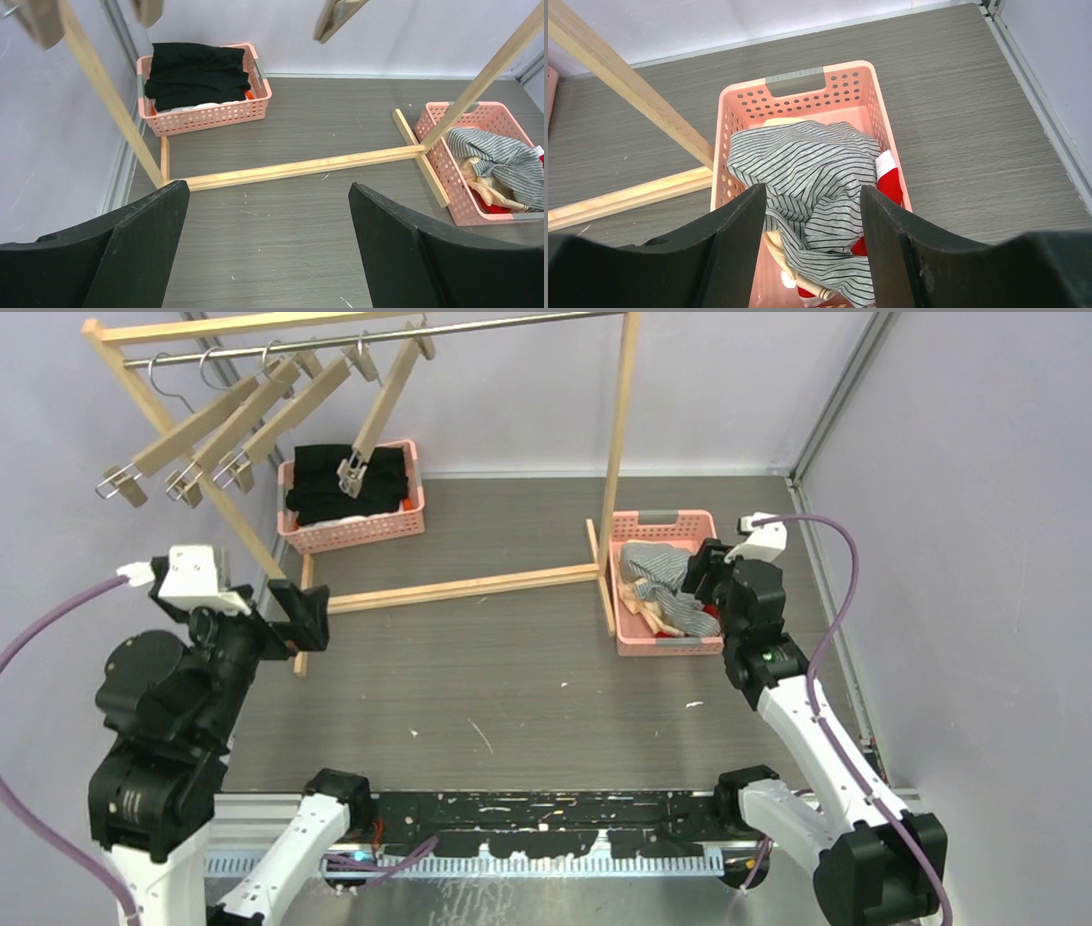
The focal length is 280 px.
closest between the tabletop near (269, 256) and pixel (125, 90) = the tabletop near (269, 256)
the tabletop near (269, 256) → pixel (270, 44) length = 21 in
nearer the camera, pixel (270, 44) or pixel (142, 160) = pixel (142, 160)
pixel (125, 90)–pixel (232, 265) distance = 20 in
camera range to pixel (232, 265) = 20 in
